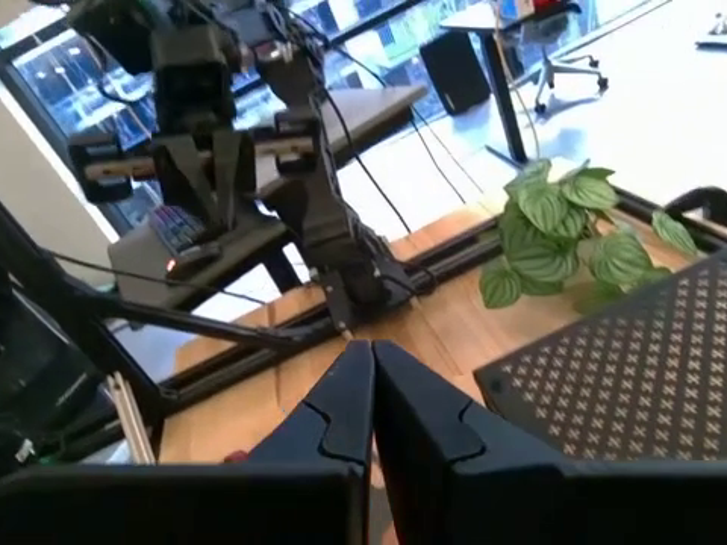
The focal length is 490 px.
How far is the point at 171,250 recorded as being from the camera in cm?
105.2

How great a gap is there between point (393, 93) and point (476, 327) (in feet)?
2.387

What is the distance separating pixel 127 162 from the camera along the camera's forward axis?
34.2 centimetres

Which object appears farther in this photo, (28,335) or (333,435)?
(28,335)

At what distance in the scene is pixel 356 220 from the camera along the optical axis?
676 mm

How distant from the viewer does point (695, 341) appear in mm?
334

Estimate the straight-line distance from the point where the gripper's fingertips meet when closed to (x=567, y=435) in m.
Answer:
0.254

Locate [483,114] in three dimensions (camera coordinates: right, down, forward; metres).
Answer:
(0.842, -1.115, 3.515)

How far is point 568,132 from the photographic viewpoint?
2.948 m

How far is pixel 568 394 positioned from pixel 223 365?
1.879ft

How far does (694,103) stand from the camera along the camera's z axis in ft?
8.650

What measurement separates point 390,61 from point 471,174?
1482 mm

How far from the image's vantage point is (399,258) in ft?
2.724

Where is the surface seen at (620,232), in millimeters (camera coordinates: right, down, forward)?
(272, -43, 539)

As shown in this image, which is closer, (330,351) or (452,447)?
(452,447)

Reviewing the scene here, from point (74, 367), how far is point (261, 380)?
127.1cm

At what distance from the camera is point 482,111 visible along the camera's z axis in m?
3.565

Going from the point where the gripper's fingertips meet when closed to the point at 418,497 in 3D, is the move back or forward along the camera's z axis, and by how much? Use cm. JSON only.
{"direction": "back", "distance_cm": 3.8}

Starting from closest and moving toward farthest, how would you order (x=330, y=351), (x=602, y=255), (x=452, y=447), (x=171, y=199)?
(x=452, y=447), (x=171, y=199), (x=602, y=255), (x=330, y=351)

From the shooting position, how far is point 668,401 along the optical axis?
30.8cm

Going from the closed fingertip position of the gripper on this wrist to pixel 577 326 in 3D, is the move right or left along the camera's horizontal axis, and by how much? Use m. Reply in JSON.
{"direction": "right", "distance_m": 0.159}

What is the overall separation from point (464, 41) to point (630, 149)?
1.429m

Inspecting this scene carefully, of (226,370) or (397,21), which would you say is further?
(397,21)

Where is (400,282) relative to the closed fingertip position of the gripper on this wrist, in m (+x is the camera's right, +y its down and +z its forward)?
(0.049, -0.004, 0.602)

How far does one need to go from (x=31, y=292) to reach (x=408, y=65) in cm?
371.0

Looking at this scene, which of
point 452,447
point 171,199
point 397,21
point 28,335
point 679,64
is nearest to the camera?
point 452,447

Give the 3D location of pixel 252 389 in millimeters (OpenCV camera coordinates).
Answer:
(-163, 171, 705)
